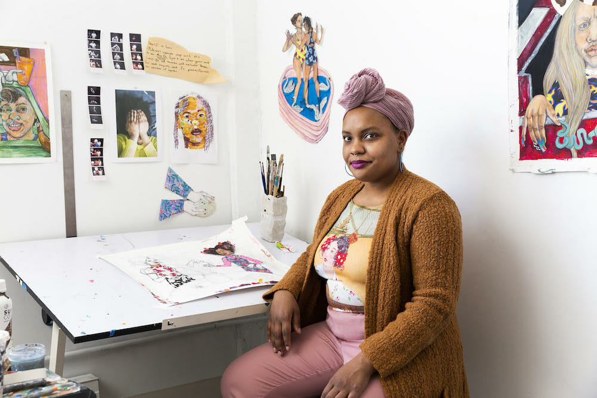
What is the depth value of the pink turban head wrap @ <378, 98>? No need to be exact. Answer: Approximately 2.2 m.
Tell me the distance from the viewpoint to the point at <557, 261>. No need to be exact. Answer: 2.1 m.
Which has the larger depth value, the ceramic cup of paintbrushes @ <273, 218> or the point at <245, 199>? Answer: the point at <245, 199>
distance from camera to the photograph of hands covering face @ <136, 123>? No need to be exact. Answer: 3.1 m, roughly.
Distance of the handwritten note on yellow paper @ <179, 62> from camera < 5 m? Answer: Yep
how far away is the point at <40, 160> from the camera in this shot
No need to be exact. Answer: Close to 3.0 m.
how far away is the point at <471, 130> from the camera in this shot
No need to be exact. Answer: Maybe 2.3 m.
